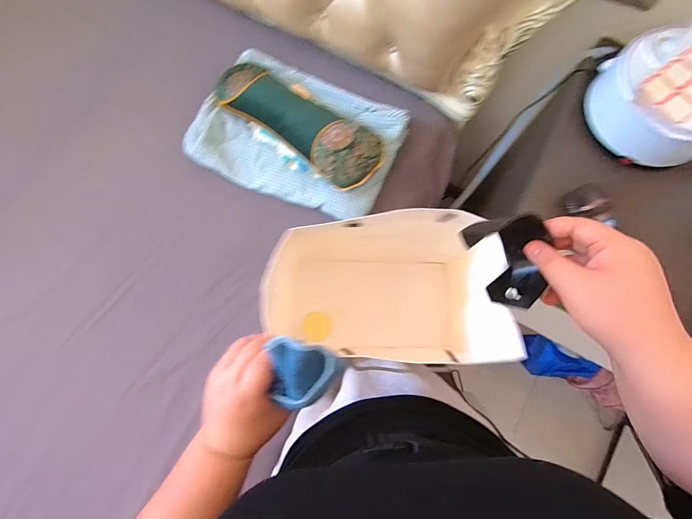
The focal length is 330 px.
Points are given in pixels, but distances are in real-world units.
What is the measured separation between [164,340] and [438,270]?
615 millimetres

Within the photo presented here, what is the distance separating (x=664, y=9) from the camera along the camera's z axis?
0.668m

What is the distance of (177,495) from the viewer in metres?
0.286

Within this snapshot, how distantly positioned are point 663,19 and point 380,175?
25.37 inches

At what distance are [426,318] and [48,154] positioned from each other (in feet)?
3.378

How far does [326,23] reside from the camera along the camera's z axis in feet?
2.475

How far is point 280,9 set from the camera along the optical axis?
76.8cm

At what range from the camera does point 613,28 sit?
73.2 centimetres

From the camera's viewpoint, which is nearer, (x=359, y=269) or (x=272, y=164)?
(x=359, y=269)

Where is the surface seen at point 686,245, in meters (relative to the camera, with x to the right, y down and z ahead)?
(0.640, -0.026, 0.625)

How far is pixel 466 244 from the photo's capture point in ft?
0.934

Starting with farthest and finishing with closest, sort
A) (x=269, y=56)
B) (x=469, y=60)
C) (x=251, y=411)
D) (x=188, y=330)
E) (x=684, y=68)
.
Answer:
(x=269, y=56), (x=188, y=330), (x=469, y=60), (x=684, y=68), (x=251, y=411)

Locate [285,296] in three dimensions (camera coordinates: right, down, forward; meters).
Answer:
(-0.095, 0.058, 0.526)

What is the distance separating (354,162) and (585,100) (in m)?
0.415

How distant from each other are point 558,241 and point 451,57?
56.3 cm

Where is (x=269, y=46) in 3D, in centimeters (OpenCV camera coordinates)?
(-19.8, -55.1, 85.9)

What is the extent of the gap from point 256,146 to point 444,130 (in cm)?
45.7

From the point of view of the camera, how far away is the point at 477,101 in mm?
743

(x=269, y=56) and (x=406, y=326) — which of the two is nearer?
(x=406, y=326)

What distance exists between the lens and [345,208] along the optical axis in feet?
2.407

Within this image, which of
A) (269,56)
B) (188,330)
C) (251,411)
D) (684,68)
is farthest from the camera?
(269,56)

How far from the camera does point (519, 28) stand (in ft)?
1.860

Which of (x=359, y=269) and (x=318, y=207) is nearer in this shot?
(x=359, y=269)
